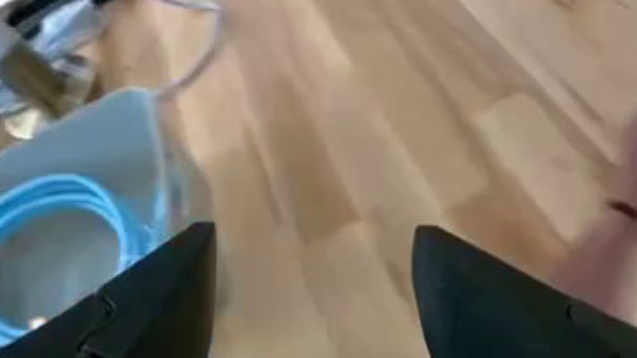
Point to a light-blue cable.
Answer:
(46, 255)

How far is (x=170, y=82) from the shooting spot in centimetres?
47.4

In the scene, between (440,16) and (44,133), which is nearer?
(44,133)

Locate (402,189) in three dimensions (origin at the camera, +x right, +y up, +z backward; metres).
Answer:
(0.050, -0.006, -0.346)

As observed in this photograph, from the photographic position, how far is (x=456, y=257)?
9.2 cm

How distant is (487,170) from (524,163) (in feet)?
0.07

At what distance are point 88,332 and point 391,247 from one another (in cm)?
27.5

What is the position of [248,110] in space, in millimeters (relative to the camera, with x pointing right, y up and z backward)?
(-53, 52, -425)

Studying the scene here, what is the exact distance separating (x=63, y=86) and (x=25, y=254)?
16.2cm

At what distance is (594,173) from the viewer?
31.2cm

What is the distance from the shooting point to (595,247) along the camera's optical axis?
0.932 ft

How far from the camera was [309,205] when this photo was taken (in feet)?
1.19

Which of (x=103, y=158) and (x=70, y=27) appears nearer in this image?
(x=103, y=158)

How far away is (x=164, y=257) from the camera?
8.7 centimetres

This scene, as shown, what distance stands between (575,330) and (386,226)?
268 mm

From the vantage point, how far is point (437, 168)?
0.34m

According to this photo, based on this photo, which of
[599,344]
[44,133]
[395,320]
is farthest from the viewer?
[44,133]

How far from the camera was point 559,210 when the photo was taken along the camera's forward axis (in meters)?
0.31
